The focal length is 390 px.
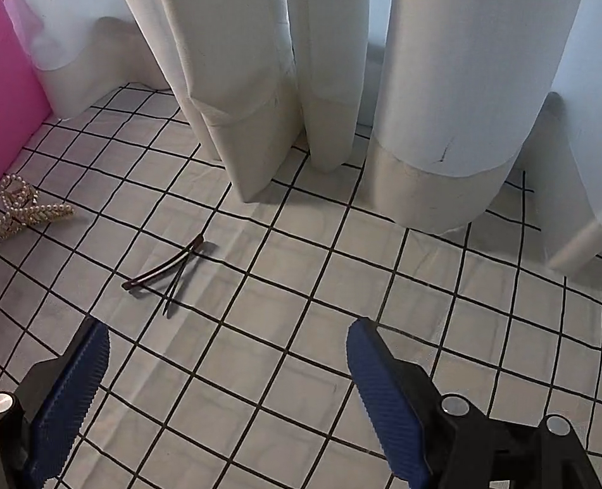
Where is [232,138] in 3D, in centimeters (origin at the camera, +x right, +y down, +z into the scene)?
(-4.5, -7.1, 25.0)

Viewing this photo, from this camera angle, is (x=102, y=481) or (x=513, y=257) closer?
(x=102, y=481)

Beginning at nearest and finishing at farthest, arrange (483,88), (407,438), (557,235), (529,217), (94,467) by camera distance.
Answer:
(407,438) → (483,88) → (94,467) → (557,235) → (529,217)

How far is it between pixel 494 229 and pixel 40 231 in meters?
0.379

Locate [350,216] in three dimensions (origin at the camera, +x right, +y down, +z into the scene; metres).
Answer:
(0.037, -0.021, 0.286)

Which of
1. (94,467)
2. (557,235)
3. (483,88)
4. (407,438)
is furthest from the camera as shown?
(557,235)

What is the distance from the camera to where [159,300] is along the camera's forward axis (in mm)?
257

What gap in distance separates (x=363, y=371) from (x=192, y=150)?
0.887 feet

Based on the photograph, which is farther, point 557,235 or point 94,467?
point 557,235

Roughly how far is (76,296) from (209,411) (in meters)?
0.135

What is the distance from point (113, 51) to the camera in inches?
13.56

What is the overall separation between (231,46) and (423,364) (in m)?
0.222

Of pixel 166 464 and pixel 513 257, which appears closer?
pixel 166 464

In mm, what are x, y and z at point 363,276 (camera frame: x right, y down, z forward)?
(43, 22, 263)

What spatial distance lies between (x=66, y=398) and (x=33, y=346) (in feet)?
0.732

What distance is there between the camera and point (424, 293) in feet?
0.839

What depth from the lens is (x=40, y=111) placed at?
0.349 metres

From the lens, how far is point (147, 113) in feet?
1.156

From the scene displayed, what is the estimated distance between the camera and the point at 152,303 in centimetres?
25.6

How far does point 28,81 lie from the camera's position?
31.4 cm

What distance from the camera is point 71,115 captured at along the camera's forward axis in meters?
0.358

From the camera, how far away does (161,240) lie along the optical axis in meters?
0.279
